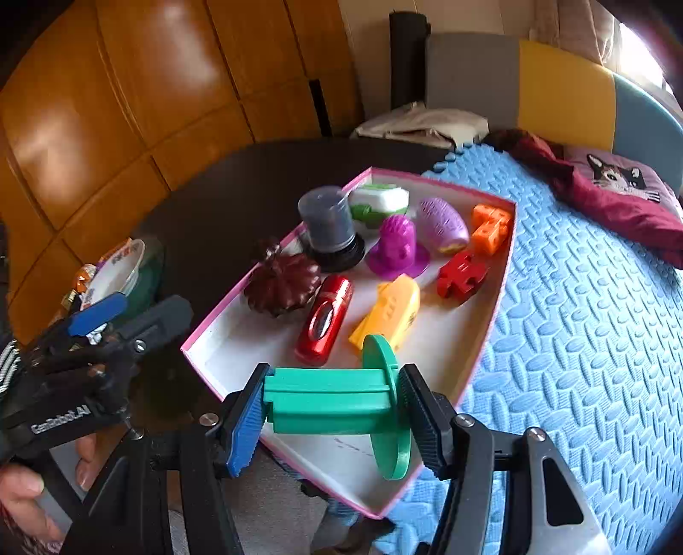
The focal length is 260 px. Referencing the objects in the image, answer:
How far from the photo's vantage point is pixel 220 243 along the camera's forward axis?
1.230ft

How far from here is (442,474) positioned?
6.0 cm

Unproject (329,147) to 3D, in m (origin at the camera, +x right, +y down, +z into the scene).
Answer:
(-0.014, -0.344, 0.527)

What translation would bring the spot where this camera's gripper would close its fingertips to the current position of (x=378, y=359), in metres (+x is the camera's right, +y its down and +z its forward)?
(0.020, -0.007, -0.005)

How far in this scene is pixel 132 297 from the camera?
362 mm

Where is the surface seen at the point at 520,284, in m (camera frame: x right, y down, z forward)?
(0.166, -0.012, 0.193)

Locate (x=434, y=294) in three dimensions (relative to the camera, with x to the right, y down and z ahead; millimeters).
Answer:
(81, -3, 203)

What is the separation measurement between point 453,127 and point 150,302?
0.733m

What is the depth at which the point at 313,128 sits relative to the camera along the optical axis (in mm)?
1038

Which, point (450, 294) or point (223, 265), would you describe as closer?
point (450, 294)

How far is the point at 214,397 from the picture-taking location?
21.5 cm

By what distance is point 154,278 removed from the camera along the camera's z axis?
1.223 ft

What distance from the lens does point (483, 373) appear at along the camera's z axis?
15.8cm

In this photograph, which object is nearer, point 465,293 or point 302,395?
point 302,395

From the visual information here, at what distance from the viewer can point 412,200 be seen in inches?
11.18

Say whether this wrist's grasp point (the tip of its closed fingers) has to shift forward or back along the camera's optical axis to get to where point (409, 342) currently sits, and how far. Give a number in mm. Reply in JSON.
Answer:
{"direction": "forward", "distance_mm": 54}

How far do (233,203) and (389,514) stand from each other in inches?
20.45

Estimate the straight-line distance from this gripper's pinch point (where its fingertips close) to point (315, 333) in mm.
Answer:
53

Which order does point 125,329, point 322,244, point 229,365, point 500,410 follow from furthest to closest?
point 322,244 → point 229,365 → point 500,410 → point 125,329

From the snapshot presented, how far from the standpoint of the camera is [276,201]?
16.15 inches

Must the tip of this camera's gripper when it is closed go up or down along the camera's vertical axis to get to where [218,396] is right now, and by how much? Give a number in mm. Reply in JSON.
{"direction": "down", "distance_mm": 28}

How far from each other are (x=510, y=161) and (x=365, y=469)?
0.491 metres

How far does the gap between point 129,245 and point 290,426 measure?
0.549 metres

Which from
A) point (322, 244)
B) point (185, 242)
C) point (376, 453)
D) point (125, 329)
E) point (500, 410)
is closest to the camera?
point (125, 329)

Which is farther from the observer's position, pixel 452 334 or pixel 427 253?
pixel 427 253

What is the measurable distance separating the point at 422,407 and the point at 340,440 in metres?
0.088

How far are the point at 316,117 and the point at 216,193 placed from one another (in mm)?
800
